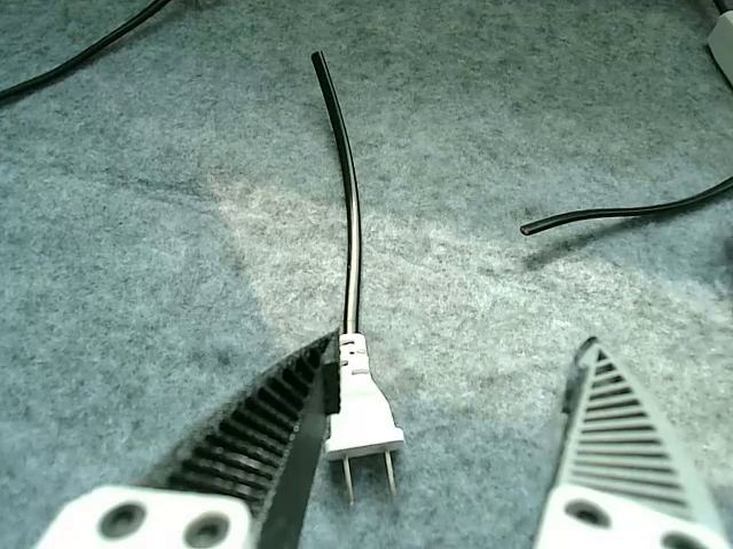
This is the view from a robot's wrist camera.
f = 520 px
### The point at 408,453 or the point at 132,165, farther from camera?
The point at 132,165

### The point at 424,526 or the point at 144,264, farther from camera?
The point at 144,264

### The point at 265,357 or the point at 198,157, farther from camera?
The point at 198,157

### camera to the point at 573,502 distance pls
2.9 inches

### how far is the point at 198,157 from the point at 408,453 in real life
5.6 inches

### What distance separates the point at 132,165 from the point at 424,526?
6.8 inches

